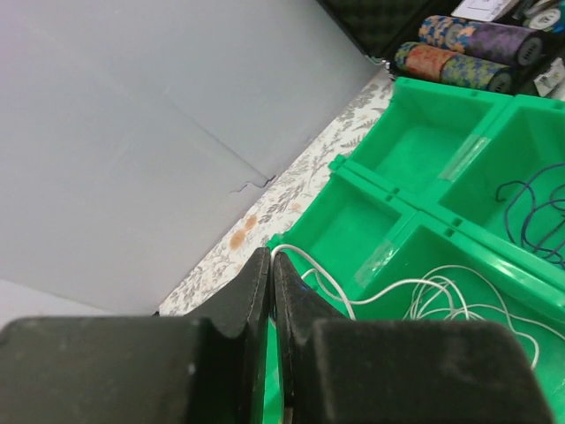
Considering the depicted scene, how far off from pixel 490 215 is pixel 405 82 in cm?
17.2

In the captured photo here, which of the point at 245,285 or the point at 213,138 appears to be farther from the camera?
the point at 213,138

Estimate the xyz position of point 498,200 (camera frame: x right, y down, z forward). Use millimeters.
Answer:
(206, -13, 316)

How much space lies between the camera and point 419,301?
0.33m

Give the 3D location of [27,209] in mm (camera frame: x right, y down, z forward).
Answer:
(-387, -8, 534)

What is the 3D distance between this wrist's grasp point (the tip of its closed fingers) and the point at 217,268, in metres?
0.49

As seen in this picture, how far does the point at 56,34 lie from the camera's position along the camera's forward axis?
1.412 feet

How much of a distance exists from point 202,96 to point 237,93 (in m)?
0.05

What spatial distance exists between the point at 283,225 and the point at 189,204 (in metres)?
0.18

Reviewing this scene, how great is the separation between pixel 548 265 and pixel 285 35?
44.7 centimetres

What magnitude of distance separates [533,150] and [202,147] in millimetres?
439

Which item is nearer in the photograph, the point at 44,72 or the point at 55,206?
the point at 44,72

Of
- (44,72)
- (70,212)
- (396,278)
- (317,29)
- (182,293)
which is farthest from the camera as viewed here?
(182,293)

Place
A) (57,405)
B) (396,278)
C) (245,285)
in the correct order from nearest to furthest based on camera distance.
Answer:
(57,405) < (245,285) < (396,278)

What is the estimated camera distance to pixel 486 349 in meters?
0.03

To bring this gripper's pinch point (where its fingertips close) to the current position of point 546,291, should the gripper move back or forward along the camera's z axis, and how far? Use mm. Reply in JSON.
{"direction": "forward", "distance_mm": 56}

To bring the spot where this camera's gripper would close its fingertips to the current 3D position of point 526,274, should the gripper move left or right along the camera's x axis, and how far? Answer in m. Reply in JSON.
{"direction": "right", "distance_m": 0.161}

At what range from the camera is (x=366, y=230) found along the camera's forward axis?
42.2 centimetres

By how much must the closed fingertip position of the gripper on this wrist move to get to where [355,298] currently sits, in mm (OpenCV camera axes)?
(70, 53, 148)

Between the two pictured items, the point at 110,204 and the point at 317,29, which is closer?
the point at 317,29

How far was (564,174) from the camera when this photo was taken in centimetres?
29.7

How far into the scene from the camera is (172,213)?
614 millimetres

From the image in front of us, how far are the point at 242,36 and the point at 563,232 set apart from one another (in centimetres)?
44.6

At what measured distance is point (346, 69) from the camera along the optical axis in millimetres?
560

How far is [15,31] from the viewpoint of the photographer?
41.7 centimetres

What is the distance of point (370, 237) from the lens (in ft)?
1.36

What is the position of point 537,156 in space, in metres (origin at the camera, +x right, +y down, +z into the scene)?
(0.237, -0.053, 0.309)
